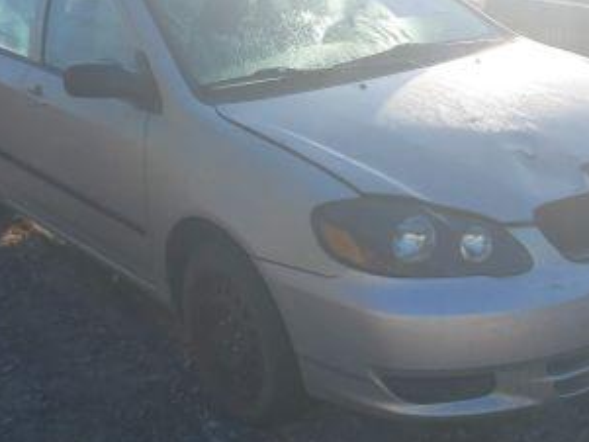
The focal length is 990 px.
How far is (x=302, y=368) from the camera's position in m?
3.11

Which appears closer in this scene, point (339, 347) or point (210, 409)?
point (339, 347)

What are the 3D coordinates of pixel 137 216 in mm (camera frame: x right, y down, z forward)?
(-592, -19, 3696)

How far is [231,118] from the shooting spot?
130 inches

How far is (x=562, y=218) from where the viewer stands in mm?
2995

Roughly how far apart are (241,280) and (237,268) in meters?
0.04

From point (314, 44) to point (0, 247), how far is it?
2.52 meters

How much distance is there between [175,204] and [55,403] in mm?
984

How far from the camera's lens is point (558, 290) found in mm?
2845

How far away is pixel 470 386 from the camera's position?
2.89 m

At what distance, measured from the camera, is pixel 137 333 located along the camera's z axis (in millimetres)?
4307

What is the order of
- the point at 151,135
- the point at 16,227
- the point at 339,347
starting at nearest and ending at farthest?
1. the point at 339,347
2. the point at 151,135
3. the point at 16,227

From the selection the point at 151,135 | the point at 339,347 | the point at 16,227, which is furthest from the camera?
the point at 16,227

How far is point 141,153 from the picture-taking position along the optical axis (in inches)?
141

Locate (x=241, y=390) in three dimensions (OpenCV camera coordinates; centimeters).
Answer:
(-18, 58, 341)

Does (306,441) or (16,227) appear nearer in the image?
(306,441)

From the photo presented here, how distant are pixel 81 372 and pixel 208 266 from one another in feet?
3.34

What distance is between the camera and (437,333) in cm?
278

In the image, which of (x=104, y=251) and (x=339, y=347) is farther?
(x=104, y=251)

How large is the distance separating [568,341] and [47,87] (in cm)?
244

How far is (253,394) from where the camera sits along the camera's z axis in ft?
11.0

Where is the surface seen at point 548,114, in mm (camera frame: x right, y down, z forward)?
(849, -359, 3352)

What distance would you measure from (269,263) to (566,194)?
3.01 ft
